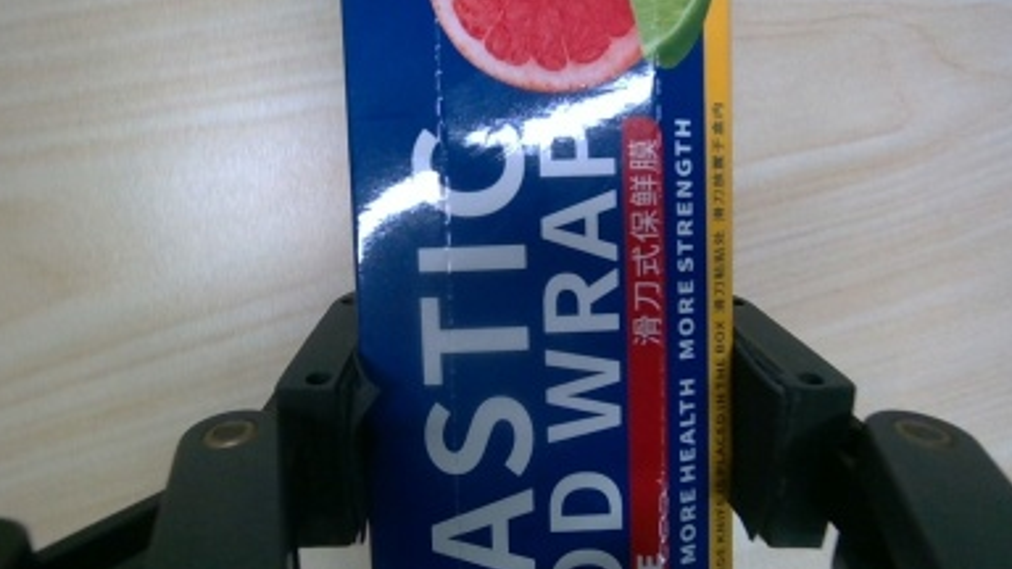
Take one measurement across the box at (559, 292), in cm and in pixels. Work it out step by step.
True size ≈ 5.1 cm
Endpoints: (359, 292), (731, 292)
Apparent size = 731 - 359 = 372 px
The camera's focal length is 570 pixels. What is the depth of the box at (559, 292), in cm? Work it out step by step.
Distance from the camera = focal length × true size / apparent size = 570 × 5.1 / 372 = 7.8 cm
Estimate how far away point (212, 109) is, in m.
0.117
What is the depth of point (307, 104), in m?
0.120
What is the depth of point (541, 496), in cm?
7.9
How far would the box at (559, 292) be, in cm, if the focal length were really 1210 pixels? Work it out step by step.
Distance from the camera = focal length × true size / apparent size = 1210 × 5.1 / 372 = 16.6 cm
